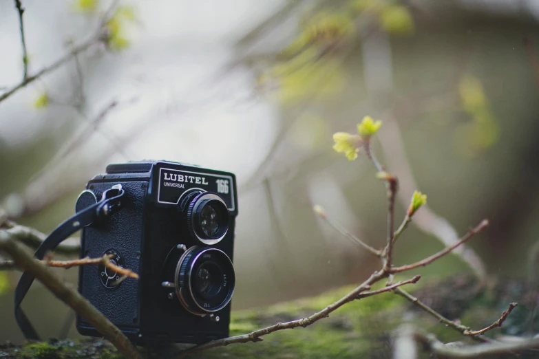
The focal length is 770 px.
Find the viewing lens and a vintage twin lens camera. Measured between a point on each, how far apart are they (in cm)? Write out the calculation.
Viewing lens: at (206, 216), depth ~ 53.5 cm
Vintage twin lens camera: at (163, 252), depth ~ 52.0 cm
Offset in the image plane ~ 3.6 cm
Depth offset = 53.5 - 52.0 = 1.5 cm
Total distance = sqrt(offset in the image plane**2 + depth offset**2) = sqrt(3.6**2 + 1.5**2) = 3.9 cm
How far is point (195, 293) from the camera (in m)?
0.515
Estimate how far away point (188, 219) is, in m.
0.521
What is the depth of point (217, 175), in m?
0.566
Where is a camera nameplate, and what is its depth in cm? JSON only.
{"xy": [192, 181], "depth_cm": 54.6}
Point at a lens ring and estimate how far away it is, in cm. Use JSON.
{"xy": [215, 285], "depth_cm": 53.5}
